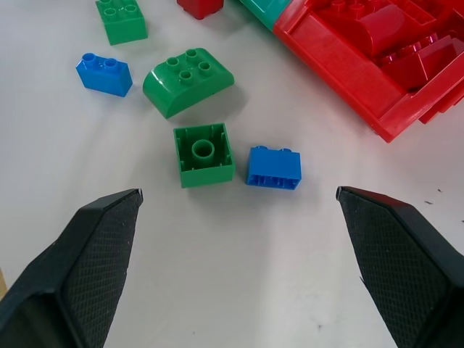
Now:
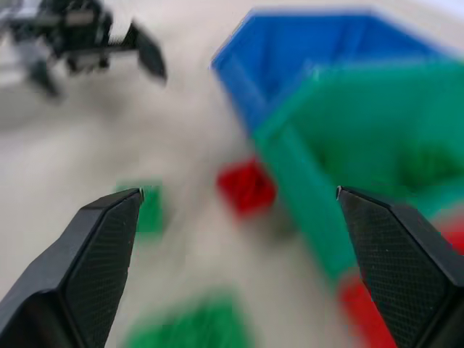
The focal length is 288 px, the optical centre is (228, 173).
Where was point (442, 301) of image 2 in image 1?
on the gripper
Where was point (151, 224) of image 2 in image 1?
[120, 39]
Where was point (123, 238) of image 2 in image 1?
on the gripper
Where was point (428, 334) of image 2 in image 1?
on the gripper
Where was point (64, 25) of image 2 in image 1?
out of view
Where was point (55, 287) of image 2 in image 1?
on the gripper
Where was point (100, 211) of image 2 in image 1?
on the gripper
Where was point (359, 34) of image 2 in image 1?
out of view
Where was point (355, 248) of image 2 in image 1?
on the gripper
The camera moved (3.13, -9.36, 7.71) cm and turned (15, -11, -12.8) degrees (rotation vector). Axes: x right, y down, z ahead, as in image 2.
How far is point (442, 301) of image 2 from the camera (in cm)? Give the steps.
Match in image 1: it moves with the camera, so can't triangulate
Depth ≈ 5.6 cm
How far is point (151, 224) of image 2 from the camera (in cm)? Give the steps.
Match in image 1: (120, 39)
Lens distortion: small
With the camera's turn undone = (120, 39) rotated by (-15, 11, 12.8) degrees = (206, 114)
Parallax in y = 114 - 224 = -110 px
Pixels from centre = 114 - 173 = -59 px
Depth = (focal length × move down - pixels from centre × move ahead) / parallax = (288 × (-9.36) - (-59) × 7.71) / (-110) = (-2695.68 - (-454.89)) / (-110) = -2240.79 / (-110) = 20.4 cm
